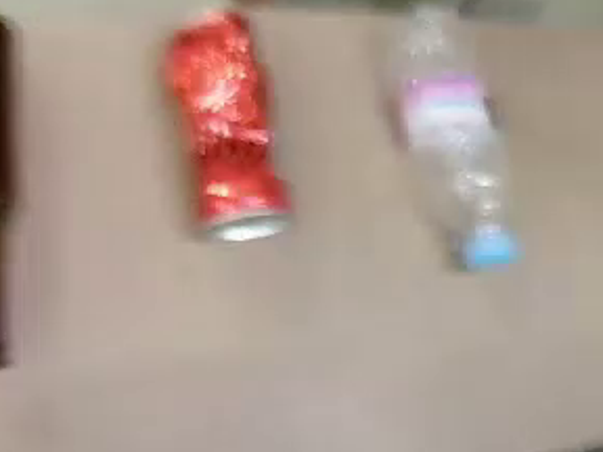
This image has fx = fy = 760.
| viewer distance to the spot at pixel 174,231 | 43.8 cm. |
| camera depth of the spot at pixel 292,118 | 48.0 cm. |
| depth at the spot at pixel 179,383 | 41.2 cm. |
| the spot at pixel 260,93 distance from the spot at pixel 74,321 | 16.4 cm. |
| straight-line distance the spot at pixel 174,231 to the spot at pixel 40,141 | 9.8 cm. |
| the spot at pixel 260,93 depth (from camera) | 42.9 cm. |
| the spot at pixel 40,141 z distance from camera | 43.3 cm. |
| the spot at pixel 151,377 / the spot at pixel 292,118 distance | 18.3 cm. |
